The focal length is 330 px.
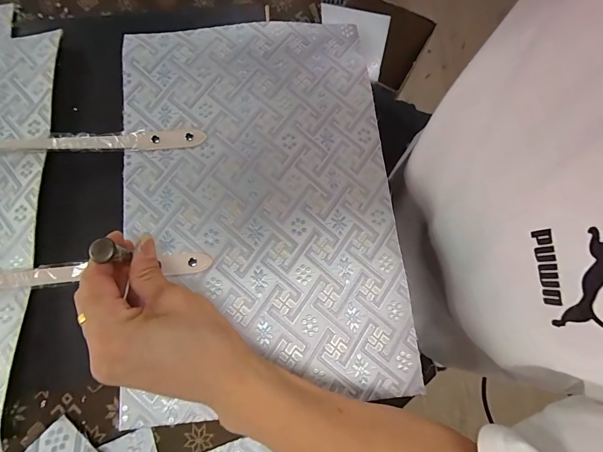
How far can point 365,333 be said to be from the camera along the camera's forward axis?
314mm

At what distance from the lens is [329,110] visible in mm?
364

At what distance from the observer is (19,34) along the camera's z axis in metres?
0.354

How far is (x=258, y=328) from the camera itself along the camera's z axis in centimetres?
29.6

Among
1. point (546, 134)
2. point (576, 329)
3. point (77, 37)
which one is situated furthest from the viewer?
point (77, 37)

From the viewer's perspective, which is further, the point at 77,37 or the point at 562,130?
the point at 77,37

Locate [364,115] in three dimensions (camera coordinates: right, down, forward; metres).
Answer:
(0.069, -0.122, 0.368)

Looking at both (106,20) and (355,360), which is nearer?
(355,360)

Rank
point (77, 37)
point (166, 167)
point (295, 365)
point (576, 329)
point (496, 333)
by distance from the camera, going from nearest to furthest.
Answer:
point (576, 329) → point (496, 333) → point (295, 365) → point (166, 167) → point (77, 37)

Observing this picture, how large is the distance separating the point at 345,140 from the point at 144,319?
0.262 m

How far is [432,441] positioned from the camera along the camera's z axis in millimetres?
228

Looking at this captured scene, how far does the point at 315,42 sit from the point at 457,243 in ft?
0.889

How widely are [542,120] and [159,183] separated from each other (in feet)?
1.017

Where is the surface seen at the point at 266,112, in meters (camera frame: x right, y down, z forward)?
(-0.038, -0.121, 0.348)

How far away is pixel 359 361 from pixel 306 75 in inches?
11.99

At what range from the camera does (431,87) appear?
4.230 ft

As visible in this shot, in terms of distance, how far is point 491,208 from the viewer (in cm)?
24.8

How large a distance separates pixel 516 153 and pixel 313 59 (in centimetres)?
24.5

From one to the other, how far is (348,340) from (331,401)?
3.24 inches

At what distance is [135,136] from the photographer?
326 millimetres

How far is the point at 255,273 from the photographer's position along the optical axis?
30.9 cm

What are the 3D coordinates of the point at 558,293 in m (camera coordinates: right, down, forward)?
(0.139, 0.037, 0.186)
